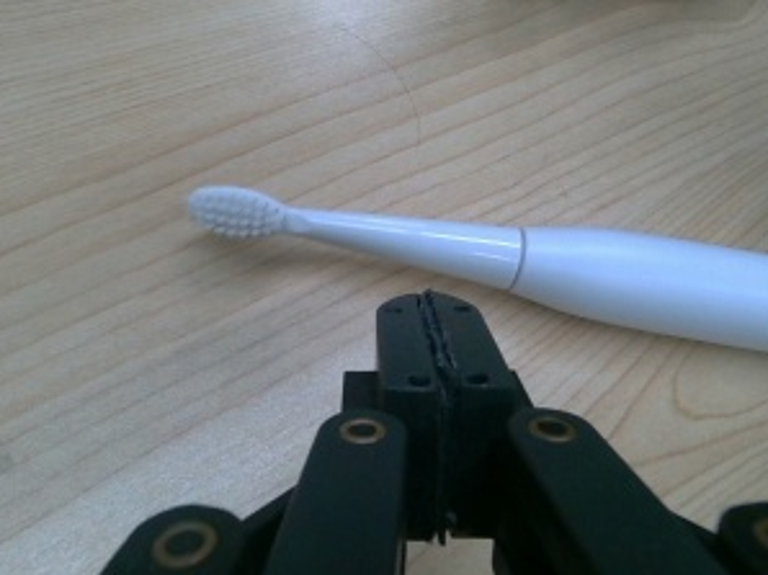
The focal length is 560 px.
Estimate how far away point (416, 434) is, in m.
0.08
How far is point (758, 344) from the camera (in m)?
0.14
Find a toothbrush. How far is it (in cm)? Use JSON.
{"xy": [537, 264], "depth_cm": 13.8}
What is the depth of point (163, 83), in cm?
16.6
